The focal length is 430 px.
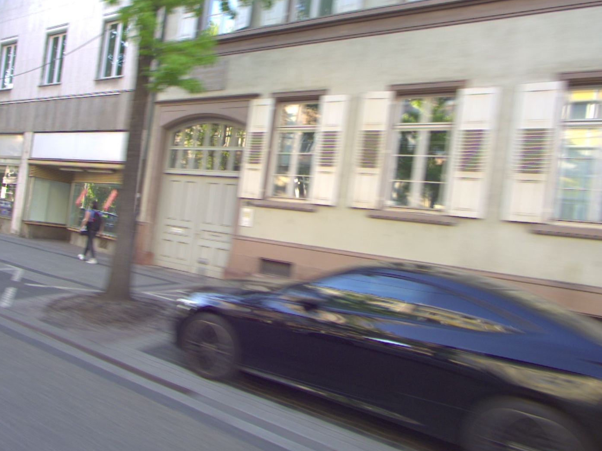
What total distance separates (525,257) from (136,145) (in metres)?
6.75

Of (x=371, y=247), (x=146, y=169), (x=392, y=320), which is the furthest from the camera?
(x=146, y=169)

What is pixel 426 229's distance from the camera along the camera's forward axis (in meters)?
8.53

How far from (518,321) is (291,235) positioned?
22.1ft

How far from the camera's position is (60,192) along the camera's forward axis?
53.3 ft

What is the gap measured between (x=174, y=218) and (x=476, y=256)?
7.84 metres

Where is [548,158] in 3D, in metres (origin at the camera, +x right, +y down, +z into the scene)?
(4.19, -1.09, 7.71)

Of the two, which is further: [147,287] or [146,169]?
[146,169]

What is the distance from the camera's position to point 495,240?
26.3 feet

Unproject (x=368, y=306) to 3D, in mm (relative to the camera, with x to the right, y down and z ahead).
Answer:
(821, 969, 5352)

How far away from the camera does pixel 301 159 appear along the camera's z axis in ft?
34.1

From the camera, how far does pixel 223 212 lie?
1118cm

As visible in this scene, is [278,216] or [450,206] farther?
[278,216]

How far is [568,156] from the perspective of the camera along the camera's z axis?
27.2ft

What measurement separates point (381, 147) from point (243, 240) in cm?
380

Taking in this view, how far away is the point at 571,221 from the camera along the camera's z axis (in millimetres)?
7724

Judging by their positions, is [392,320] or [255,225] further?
[255,225]

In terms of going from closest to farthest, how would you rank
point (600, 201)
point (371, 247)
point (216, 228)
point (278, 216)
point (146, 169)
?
point (600, 201) → point (371, 247) → point (278, 216) → point (216, 228) → point (146, 169)

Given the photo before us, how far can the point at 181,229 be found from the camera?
11753mm

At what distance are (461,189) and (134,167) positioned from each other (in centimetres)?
585

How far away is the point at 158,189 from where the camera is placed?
1206 centimetres

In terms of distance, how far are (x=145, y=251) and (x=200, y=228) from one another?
1.86 meters

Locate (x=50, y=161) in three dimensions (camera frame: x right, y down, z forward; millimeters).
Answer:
(-8693, -2164, 14162)
